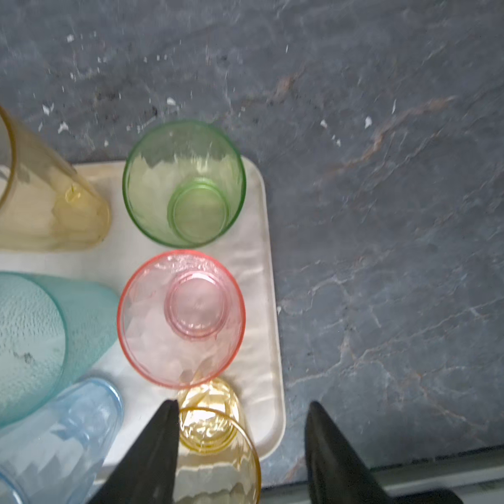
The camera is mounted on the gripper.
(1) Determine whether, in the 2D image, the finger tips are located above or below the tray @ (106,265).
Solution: below
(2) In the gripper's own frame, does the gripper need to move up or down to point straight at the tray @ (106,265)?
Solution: down
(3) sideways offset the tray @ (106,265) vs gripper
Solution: left: 5.1 in
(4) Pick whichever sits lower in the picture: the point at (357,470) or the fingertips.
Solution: the point at (357,470)
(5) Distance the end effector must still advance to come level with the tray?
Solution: 7.1 in
